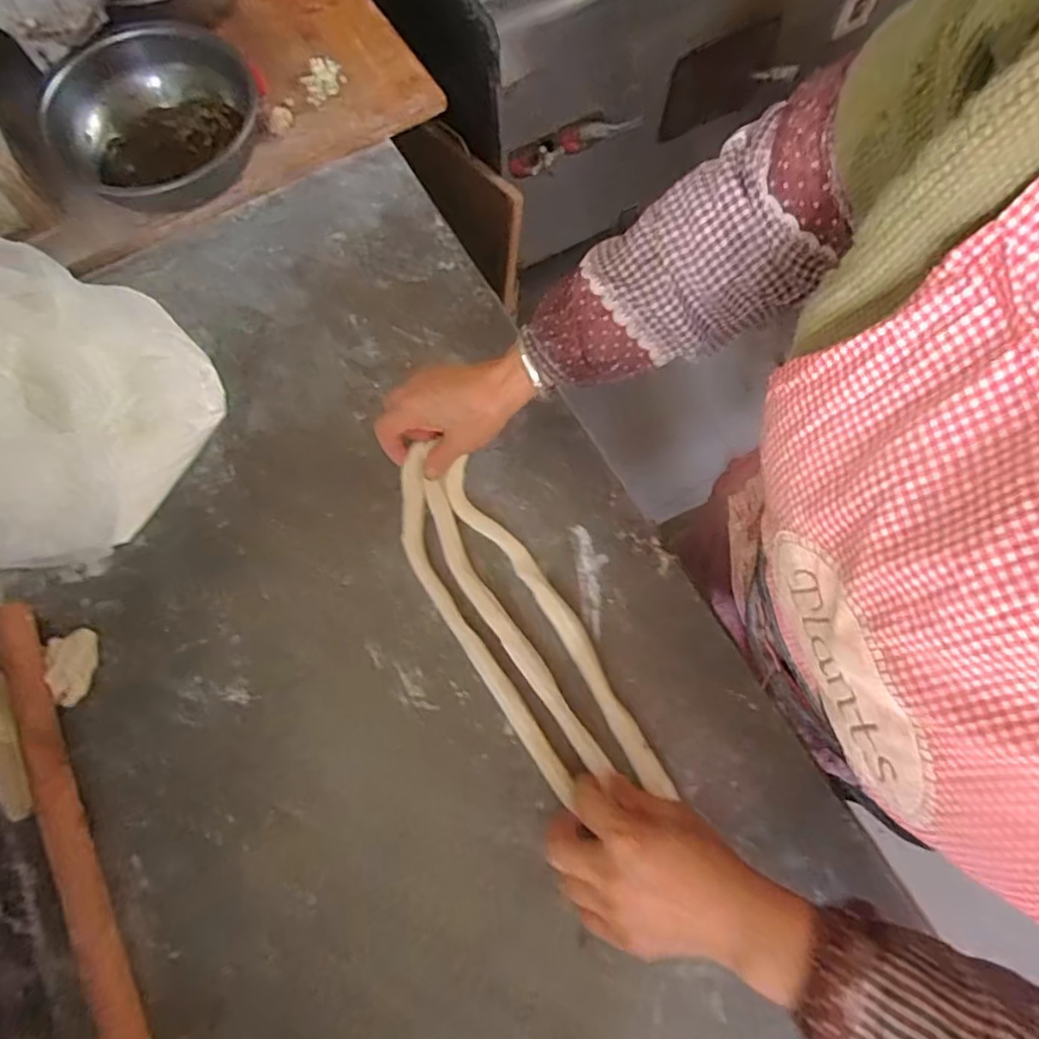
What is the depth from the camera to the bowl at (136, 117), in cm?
66.2
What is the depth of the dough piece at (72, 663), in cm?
52.8
